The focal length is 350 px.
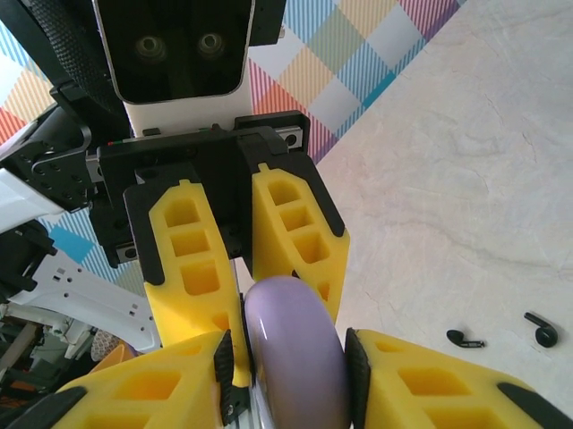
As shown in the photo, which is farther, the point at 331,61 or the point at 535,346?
the point at 331,61

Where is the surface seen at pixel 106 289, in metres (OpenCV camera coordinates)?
(-0.257, 0.108, 0.513)

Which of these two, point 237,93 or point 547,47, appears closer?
point 237,93

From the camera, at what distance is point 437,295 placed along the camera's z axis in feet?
1.265

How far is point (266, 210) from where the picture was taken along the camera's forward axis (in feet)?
0.402

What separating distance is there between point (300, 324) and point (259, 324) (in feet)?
0.036

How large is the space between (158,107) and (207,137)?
21mm

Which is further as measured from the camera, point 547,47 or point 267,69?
point 267,69

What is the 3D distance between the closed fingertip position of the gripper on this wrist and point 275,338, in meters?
0.013

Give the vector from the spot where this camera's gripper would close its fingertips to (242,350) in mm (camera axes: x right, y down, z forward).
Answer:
(-12, 2, 3)

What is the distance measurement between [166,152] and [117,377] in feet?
0.284

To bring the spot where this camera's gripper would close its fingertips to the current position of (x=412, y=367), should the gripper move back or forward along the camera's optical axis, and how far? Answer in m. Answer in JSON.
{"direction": "back", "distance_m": 0.024}

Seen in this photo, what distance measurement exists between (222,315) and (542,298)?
32.7 centimetres

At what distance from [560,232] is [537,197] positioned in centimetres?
4.8

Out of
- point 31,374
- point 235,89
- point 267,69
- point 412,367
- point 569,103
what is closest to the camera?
point 412,367

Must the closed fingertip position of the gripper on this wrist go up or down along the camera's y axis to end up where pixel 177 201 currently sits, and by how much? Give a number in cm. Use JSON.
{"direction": "up", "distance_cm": 4.0}

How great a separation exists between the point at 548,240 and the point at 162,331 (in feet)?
1.196

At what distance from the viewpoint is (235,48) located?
0.367ft

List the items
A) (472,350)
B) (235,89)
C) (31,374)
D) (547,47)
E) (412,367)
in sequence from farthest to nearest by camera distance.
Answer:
(31,374)
(547,47)
(472,350)
(235,89)
(412,367)

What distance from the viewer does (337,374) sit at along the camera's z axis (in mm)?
80

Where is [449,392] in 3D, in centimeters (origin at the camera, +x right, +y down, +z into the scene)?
(3.2, 3.4, 6.7)

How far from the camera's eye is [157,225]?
0.111m

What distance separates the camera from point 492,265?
35.6cm

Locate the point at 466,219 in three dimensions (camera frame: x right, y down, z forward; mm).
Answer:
(214, 4, 406)

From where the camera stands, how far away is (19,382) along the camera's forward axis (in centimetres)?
336.0

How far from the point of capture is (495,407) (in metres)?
0.055

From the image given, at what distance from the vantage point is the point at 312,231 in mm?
121
